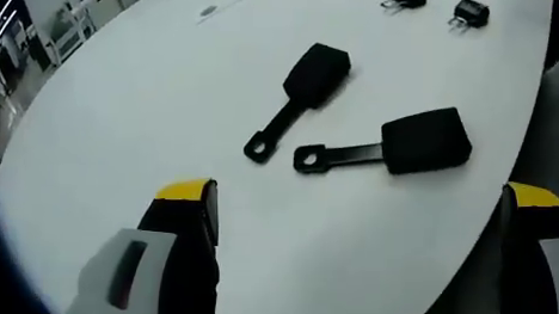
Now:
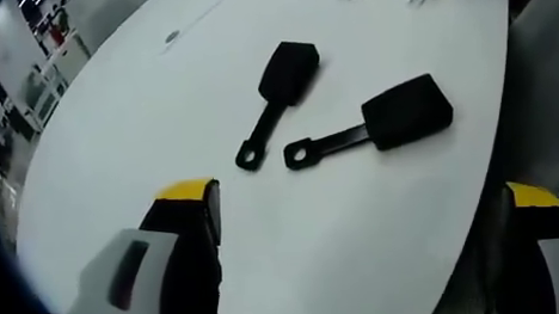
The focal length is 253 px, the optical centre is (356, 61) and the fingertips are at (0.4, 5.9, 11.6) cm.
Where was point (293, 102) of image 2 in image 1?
[315, 105]
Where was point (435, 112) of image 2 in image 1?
[453, 147]
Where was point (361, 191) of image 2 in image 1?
[363, 208]
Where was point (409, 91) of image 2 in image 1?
[432, 121]
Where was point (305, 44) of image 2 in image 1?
[339, 51]
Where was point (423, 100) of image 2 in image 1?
[444, 133]
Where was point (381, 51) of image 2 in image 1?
[413, 74]
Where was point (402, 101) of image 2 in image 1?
[423, 130]
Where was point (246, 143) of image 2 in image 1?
[259, 134]
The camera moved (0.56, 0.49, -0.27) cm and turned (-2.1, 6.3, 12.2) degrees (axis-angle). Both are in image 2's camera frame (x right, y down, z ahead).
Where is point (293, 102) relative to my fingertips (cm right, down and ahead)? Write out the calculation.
In image 1: (315, 105)
Lens distortion: small
Corrected for the turn = (315, 105) rotated by (2.1, -6.3, -12.2) degrees = (296, 107)
Shift in y = 107 − 102 = 5 px, too small to triangulate
Depth by eye ≈ 26.3 cm
Right of the camera ≈ -6.7 cm
Down from the camera ≈ 4.4 cm
Offset = (right, down, depth) − fingertips = (-6.7, 4.4, 26.3) − (0.4, 5.9, 11.6) = (-7.1, -1.5, 14.7) cm
Would closing now pinch that exact spot? no
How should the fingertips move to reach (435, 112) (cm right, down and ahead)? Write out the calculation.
In image 1: (453, 147)
Lens distortion: too large to triangulate
Depth by eye ≈ 21.3 cm
Right of the camera ≈ 7.0 cm
Down from the camera ≈ 4.6 cm
Offset = (right, down, depth) − fingertips = (7.0, 4.6, 21.3) − (0.4, 5.9, 11.6) = (6.6, -1.3, 9.7) cm
Would closing now pinch that exact spot? no
